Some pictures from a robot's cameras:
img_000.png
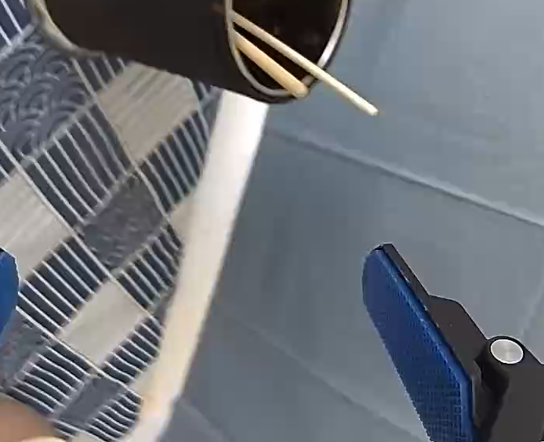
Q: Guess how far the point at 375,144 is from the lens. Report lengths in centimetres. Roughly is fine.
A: ~41 cm
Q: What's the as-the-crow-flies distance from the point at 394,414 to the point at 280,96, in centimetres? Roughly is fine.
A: ~33 cm
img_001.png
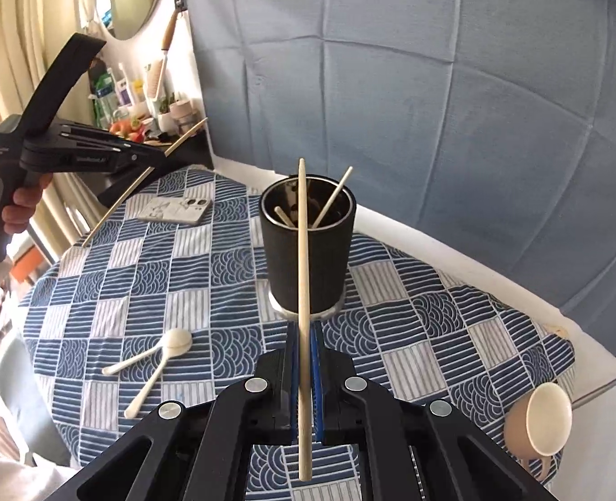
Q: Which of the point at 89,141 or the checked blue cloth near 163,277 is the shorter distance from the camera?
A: the point at 89,141
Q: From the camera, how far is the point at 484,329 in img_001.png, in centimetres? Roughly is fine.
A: ~35 cm
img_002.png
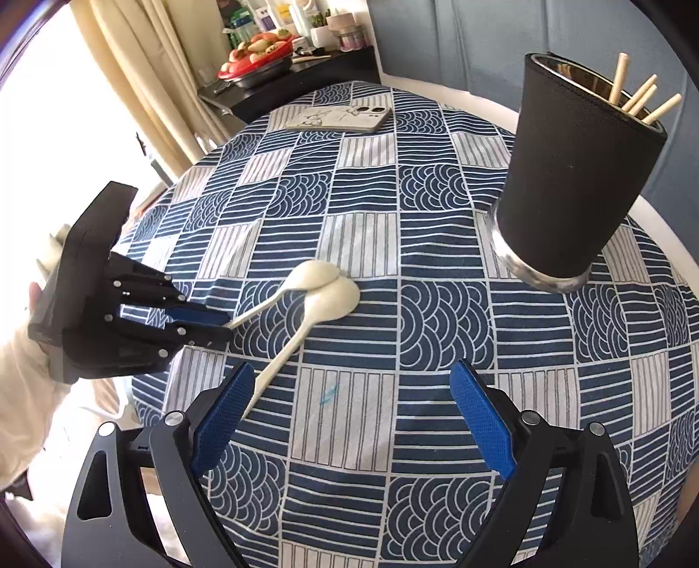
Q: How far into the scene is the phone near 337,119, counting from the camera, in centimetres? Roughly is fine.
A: ~35 cm
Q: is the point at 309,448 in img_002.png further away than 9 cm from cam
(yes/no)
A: yes
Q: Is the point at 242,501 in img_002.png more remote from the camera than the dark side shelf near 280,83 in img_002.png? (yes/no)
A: no
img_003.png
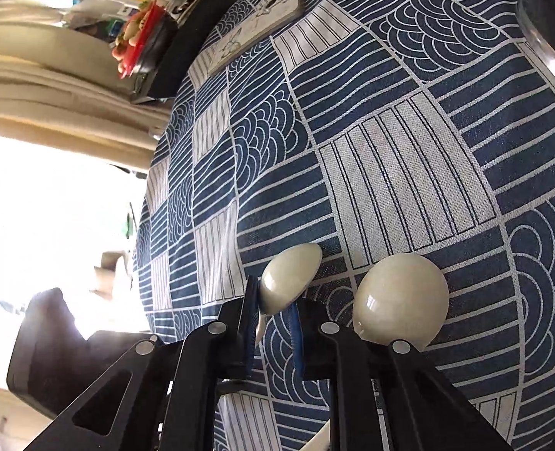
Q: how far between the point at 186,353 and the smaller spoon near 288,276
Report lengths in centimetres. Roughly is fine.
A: ~6 cm
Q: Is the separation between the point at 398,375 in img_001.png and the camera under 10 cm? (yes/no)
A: no
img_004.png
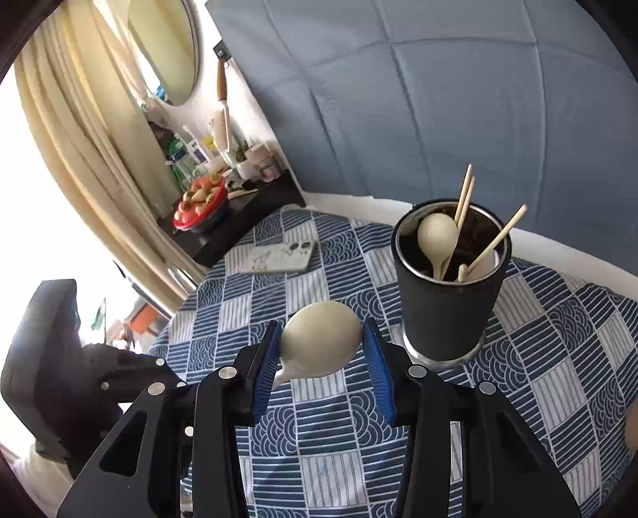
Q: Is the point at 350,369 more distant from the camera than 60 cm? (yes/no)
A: no
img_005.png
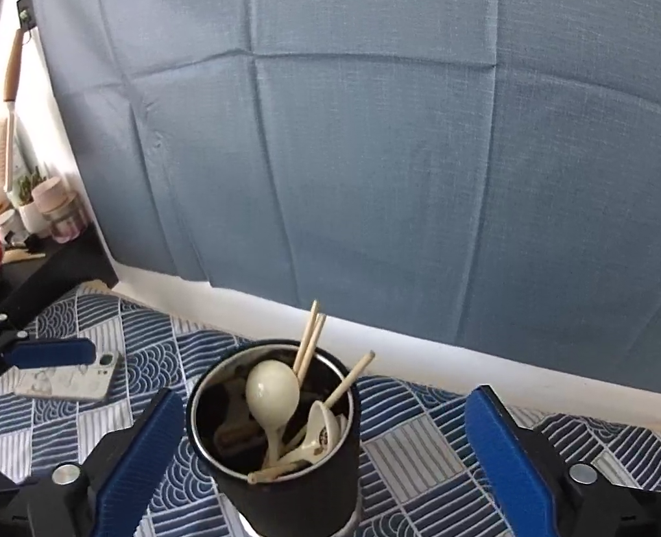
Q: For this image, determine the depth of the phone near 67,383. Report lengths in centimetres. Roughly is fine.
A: ~41 cm
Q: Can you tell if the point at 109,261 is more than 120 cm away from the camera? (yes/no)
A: no
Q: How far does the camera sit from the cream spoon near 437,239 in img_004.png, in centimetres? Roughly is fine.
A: ~21 cm
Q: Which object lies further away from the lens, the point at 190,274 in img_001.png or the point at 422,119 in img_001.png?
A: the point at 190,274 in img_001.png
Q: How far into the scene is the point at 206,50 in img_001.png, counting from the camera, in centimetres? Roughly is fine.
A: ~49 cm
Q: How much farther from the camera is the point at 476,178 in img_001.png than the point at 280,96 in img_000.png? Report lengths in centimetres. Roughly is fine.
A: 13 cm
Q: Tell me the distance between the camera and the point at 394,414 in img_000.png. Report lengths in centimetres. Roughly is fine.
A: ~41 cm
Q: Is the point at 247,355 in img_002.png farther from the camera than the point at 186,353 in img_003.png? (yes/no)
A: yes
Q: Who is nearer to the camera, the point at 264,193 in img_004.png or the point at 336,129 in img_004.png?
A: the point at 336,129 in img_004.png
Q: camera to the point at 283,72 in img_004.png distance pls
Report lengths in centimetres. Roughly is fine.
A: ~37 cm
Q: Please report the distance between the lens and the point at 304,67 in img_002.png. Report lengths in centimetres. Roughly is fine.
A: ~40 cm
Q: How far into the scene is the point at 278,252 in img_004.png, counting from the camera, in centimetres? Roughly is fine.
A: ~50 cm
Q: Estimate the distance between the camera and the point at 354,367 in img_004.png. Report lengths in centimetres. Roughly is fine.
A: ~29 cm
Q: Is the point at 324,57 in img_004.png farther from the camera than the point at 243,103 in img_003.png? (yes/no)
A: yes
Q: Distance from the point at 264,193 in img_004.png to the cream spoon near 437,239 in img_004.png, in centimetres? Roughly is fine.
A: ~50 cm
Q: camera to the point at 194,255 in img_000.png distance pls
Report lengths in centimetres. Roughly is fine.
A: ~49 cm
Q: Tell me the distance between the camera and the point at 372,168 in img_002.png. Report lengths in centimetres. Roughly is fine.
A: ~29 cm
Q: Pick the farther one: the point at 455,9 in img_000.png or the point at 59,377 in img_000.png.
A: the point at 59,377 in img_000.png
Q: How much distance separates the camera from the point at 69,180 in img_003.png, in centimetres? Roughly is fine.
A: ~144 cm
